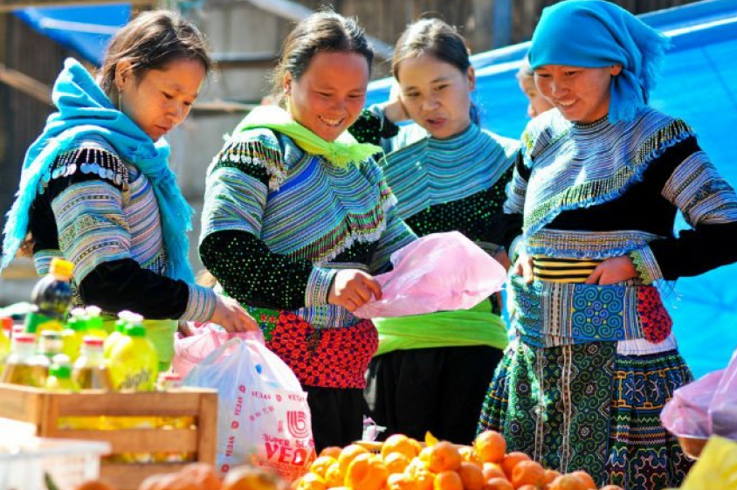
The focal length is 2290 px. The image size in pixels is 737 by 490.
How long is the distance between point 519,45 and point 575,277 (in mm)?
3710

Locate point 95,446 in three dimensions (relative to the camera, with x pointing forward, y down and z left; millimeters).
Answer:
(3681, 324, 439)

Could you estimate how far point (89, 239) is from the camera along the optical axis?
499 cm

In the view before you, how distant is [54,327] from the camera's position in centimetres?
430

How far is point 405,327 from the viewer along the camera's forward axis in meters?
7.17

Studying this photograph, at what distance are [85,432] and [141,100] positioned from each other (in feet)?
5.79

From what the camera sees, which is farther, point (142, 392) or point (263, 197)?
point (263, 197)

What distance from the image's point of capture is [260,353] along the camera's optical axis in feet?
17.4

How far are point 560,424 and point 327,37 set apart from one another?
3.81 ft

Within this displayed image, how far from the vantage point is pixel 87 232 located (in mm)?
4990

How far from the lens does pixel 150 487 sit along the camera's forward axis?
346cm

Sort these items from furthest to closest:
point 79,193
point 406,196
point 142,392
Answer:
1. point 406,196
2. point 79,193
3. point 142,392

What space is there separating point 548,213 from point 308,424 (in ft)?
3.27

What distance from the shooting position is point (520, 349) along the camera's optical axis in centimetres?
605

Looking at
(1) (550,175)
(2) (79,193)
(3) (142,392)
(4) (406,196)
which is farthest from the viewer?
(4) (406,196)

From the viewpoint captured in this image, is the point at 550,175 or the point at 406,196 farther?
the point at 406,196

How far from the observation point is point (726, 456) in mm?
3975

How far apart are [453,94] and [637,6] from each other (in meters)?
9.30

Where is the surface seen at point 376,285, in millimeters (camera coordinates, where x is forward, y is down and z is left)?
(5433, 95, -20)

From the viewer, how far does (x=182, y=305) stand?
5130mm

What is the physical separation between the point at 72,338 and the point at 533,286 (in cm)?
189

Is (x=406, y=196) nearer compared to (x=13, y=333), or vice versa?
(x=13, y=333)

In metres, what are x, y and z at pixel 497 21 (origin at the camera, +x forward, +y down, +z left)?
(14.84, -1.45, -0.83)
